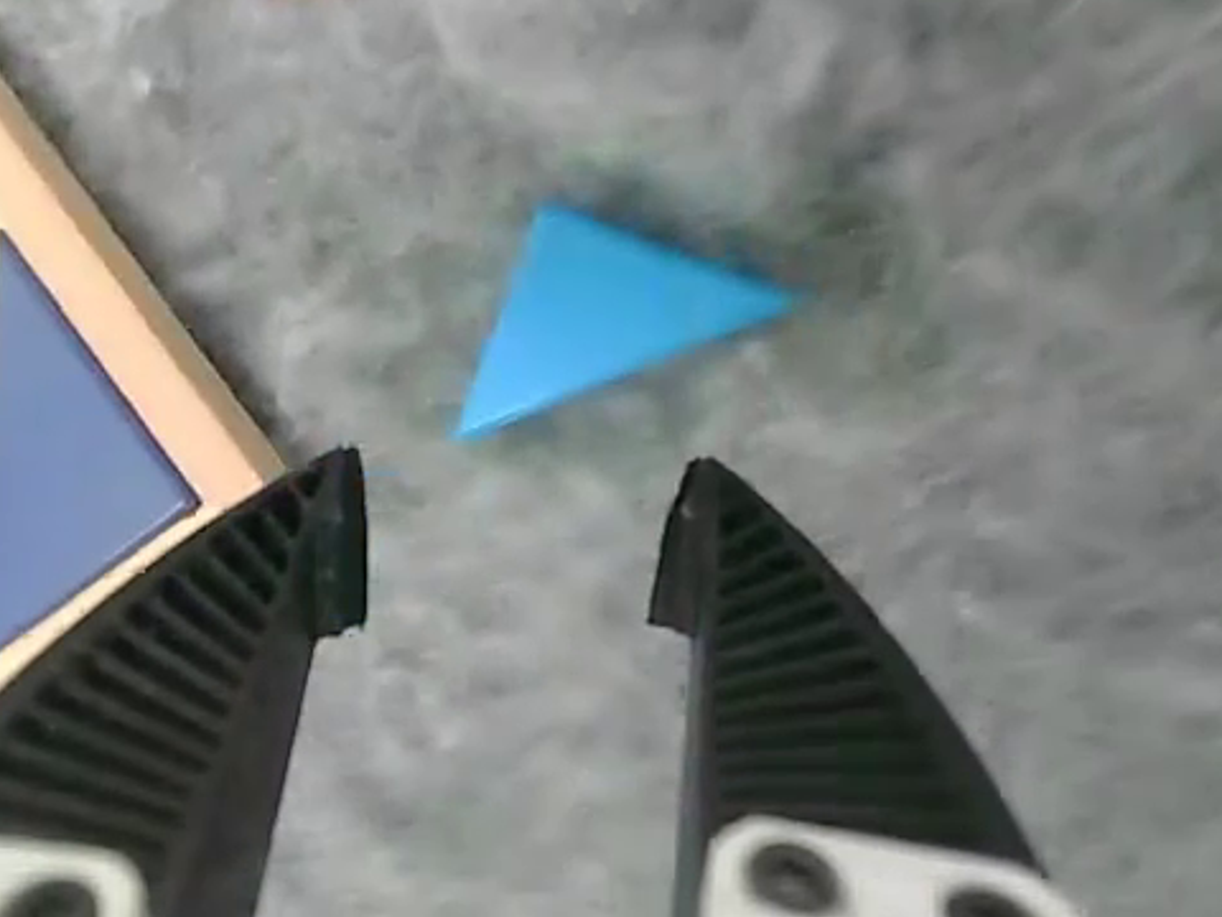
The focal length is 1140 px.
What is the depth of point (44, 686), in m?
0.09
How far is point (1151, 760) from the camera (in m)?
0.14
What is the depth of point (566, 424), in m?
0.16
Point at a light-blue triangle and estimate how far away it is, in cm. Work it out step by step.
Location: (612, 319)
Opposite edges: (559, 204), (628, 376)
Size in pixels = sqrt((628 - 559)^2 + (376 - 204)^2) = 185 px
True size: about 2.4 cm
Depth = focal length * true size / size in pixels = 1140 * 2.4 / 185 = 14.8 cm
